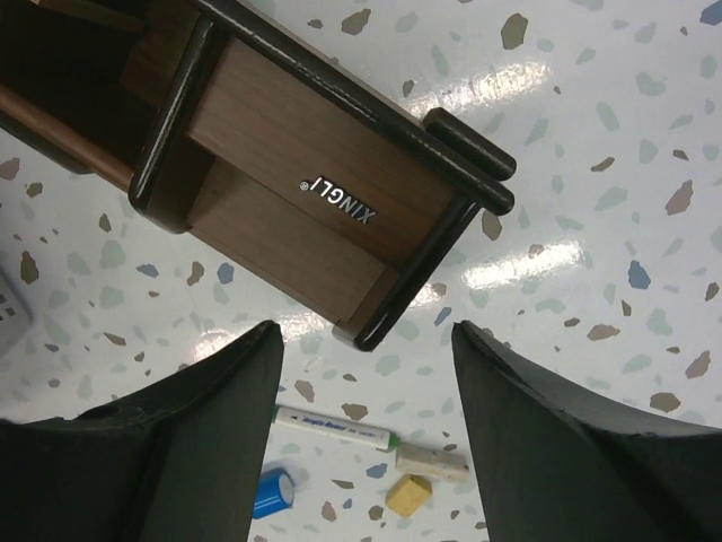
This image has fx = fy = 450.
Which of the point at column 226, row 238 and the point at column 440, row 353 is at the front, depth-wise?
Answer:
the point at column 226, row 238
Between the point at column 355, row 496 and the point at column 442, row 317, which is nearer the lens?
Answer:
the point at column 442, row 317
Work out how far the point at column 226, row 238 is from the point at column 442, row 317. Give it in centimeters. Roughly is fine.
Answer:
16 cm
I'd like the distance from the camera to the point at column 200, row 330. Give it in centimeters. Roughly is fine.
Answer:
33 cm
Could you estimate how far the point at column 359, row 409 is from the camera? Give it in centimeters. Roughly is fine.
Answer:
34 cm
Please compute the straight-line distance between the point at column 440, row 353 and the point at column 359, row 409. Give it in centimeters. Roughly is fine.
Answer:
8 cm
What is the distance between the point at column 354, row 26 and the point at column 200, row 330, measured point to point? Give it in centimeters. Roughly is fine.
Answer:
23 cm
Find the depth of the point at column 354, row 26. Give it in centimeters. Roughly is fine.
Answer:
26 cm
